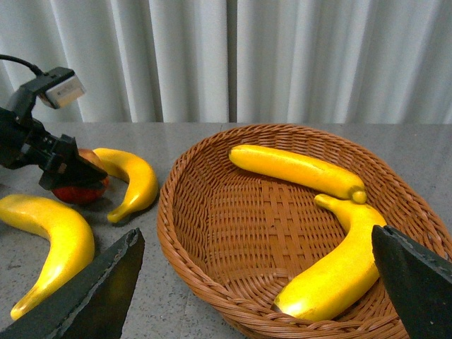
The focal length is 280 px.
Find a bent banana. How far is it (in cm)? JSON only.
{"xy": [314, 173], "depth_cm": 35.9}
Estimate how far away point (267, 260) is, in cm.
28.0
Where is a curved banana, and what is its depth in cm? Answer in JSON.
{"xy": [39, 215], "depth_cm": 30.8}
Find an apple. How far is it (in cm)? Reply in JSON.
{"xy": [71, 194], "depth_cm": 34.4}
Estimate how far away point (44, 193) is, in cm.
40.9
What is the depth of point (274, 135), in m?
0.43
